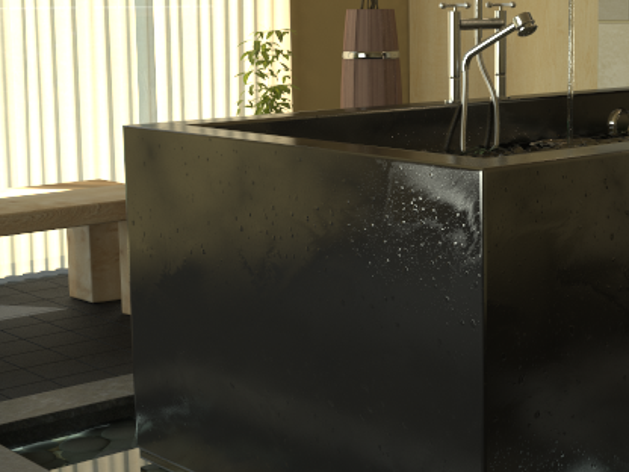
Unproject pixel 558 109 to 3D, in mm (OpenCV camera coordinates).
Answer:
(651, -337, 3536)

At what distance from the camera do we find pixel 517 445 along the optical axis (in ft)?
7.01

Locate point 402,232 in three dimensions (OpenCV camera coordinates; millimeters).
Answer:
(144, -6, 2175)

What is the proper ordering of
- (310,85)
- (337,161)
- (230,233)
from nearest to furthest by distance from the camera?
1. (337,161)
2. (230,233)
3. (310,85)

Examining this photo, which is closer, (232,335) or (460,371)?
(460,371)

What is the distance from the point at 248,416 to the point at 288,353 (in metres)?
0.20

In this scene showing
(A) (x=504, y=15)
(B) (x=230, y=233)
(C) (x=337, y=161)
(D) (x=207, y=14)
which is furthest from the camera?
(D) (x=207, y=14)

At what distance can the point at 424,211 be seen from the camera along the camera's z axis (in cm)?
213

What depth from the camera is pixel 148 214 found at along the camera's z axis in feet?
9.18

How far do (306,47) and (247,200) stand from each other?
334 cm

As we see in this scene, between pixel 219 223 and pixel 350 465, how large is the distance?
54 centimetres

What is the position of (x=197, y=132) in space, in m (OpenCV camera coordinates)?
(-0.23, -0.20, 2.66)

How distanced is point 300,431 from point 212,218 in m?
0.45

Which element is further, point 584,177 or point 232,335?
point 232,335

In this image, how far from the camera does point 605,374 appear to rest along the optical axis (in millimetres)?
2252

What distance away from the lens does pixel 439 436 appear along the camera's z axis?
85.3 inches

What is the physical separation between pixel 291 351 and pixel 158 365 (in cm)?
48

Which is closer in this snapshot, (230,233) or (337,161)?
(337,161)

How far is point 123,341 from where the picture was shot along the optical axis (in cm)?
409

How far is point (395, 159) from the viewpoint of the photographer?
2168 mm

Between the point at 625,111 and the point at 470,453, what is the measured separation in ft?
6.02

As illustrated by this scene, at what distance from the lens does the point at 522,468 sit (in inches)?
84.6

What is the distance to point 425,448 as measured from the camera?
2.20m
